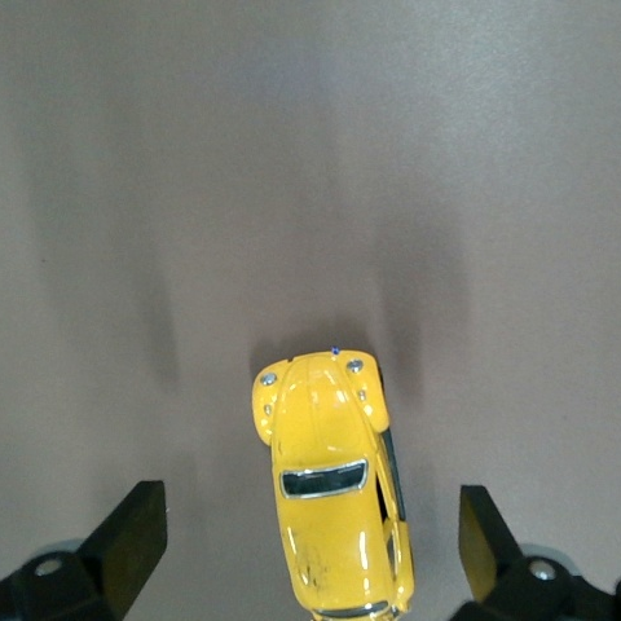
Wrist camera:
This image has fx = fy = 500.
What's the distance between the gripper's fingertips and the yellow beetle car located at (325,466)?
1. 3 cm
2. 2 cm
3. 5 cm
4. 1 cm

4

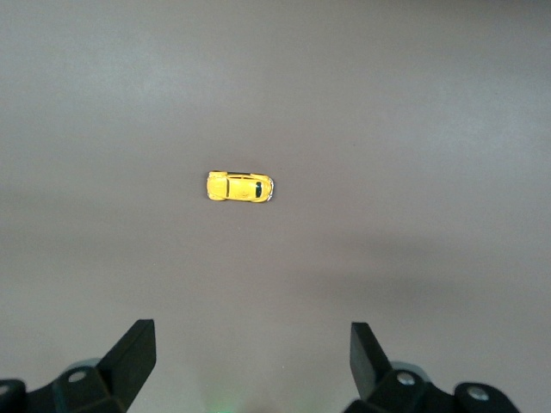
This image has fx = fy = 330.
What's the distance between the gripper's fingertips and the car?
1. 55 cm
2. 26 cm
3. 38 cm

3

